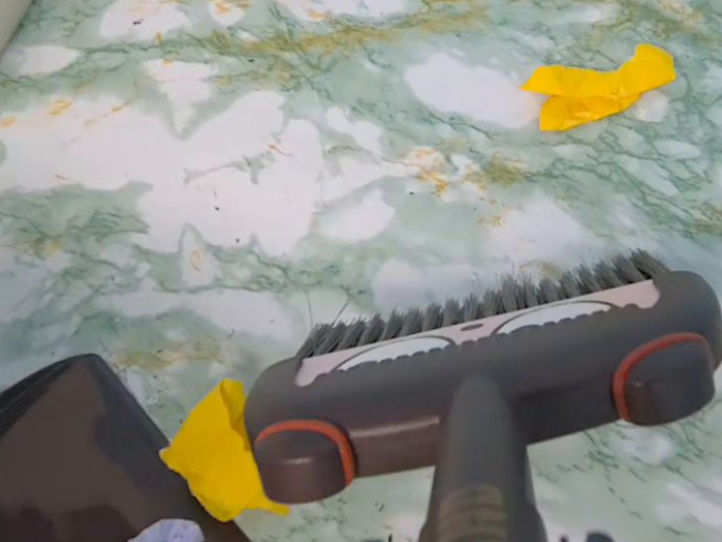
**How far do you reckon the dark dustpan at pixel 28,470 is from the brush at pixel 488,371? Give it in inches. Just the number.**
10.3

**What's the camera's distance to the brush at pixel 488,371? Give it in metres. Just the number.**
0.171

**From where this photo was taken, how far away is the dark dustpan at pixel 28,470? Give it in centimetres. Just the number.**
35.5

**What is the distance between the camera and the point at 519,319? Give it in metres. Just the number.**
0.182

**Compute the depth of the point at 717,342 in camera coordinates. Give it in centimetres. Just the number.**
16.6

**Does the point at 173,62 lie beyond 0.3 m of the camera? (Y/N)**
Y.

